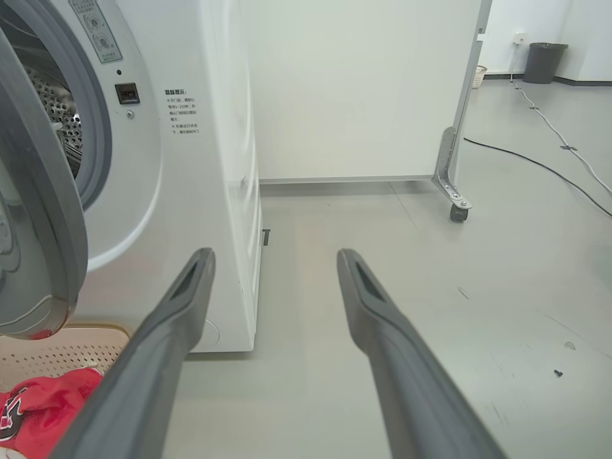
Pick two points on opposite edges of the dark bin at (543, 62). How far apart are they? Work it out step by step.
Actual span: about 23.0 cm
Endpoints: (527, 59), (558, 65)
Span in the image = sqrt((558 - 527)^2 + (65 - 59)^2) = 32 px
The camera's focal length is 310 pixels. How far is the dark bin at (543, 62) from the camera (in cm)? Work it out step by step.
Distance from the camera = focal length * actual span / span in the image = 310 * 23.0 / 32 = 222.8 cm
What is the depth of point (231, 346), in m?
0.556
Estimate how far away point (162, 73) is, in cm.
29.8
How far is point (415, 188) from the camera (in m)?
1.109
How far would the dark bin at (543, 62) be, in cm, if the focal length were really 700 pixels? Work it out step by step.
Distance from the camera = focal length * actual span / span in the image = 700 * 23.0 / 32 = 503.1 cm
